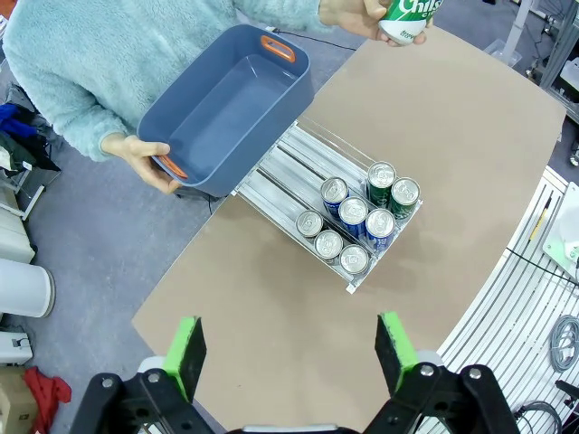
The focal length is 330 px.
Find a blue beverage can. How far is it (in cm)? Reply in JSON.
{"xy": [353, 208], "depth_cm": 56.1}
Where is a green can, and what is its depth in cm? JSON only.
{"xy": [381, 172], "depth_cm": 56.8}
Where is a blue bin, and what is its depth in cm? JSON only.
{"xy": [244, 90], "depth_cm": 61.3}
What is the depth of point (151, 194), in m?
1.914
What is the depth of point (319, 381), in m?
0.630
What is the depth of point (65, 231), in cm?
201.7
